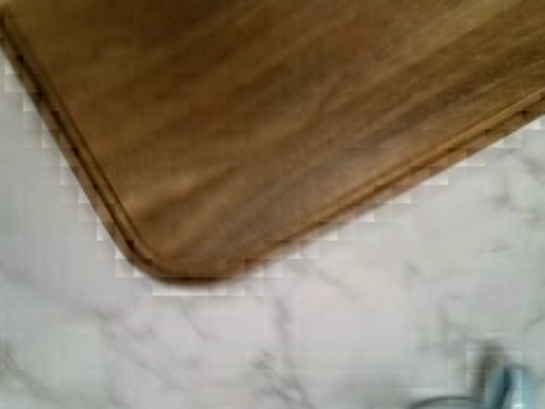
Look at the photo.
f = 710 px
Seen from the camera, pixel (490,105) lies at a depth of 42 centimetres.
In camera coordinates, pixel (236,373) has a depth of 44 centimetres.
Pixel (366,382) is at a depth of 44 centimetres.
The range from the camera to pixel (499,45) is 42 centimetres.
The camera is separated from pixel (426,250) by 43 centimetres.
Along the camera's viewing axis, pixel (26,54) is 43 centimetres out.
